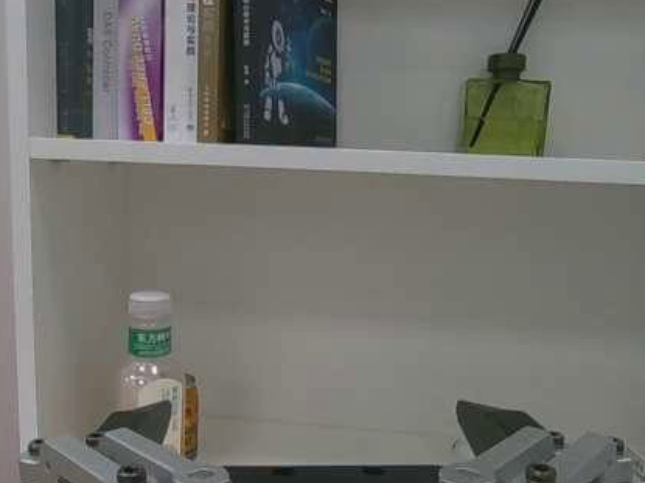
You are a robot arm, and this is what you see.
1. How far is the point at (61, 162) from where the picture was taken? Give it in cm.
57.8 centimetres
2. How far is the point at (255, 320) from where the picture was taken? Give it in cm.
77.1 centimetres
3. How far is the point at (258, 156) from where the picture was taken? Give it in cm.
51.1 centimetres
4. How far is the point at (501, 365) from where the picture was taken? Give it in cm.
76.2 centimetres
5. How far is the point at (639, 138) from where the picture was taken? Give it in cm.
72.6 centimetres
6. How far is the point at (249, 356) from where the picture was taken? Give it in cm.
77.7 centimetres
